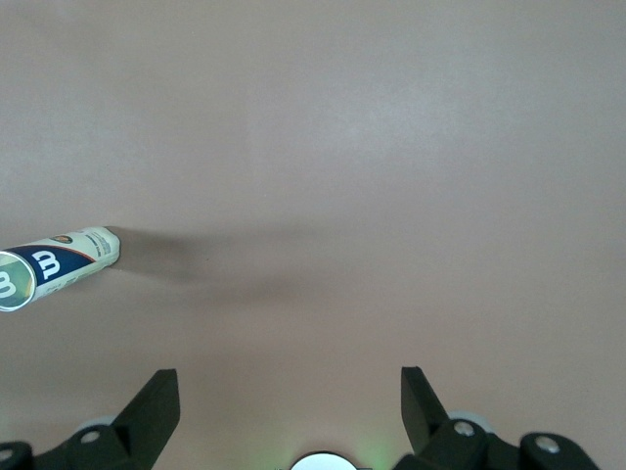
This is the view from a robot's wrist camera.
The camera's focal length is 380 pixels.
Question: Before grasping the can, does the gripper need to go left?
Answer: yes

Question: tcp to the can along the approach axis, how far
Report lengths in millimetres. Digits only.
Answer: 304

